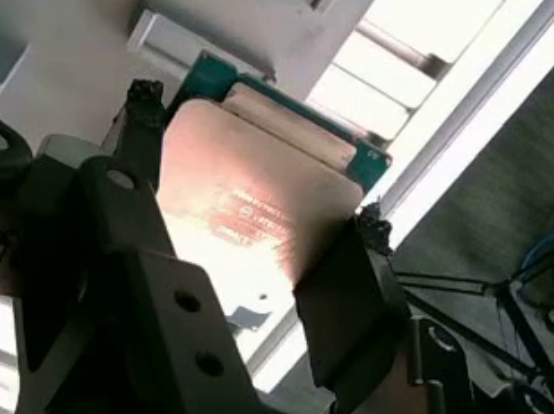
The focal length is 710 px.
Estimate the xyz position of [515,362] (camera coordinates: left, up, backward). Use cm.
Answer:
(-35.8, -23.7, -111.5)

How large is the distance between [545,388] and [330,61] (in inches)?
36.76

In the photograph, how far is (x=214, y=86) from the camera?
13.4 centimetres

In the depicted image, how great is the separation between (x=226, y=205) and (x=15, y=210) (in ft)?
0.183

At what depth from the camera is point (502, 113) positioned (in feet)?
1.036

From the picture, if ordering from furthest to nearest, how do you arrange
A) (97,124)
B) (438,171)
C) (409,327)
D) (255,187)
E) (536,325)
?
(536,325)
(438,171)
(97,124)
(255,187)
(409,327)

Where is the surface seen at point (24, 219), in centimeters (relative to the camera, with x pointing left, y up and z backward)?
(3.7, -0.2, -10.1)

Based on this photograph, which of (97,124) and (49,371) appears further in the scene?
(97,124)

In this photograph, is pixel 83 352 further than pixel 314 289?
No

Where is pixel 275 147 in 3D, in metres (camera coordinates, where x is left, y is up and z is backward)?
(0.001, 0.011, -0.139)

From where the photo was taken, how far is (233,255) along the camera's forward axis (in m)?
0.159

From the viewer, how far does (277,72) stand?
0.289 metres

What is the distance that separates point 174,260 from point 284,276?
73 mm

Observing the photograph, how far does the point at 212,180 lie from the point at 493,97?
0.201m

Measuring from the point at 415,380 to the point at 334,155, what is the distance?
0.052m

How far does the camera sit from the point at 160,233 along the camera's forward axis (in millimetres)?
99

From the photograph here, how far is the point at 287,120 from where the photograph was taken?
13.8cm

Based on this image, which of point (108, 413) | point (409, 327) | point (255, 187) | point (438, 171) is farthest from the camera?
point (438, 171)

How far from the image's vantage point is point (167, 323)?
3.10 inches

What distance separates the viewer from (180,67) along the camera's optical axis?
0.273m

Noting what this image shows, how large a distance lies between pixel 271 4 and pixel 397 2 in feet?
0.164

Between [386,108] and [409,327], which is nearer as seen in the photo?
[409,327]

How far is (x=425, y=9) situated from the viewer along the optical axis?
0.290 m
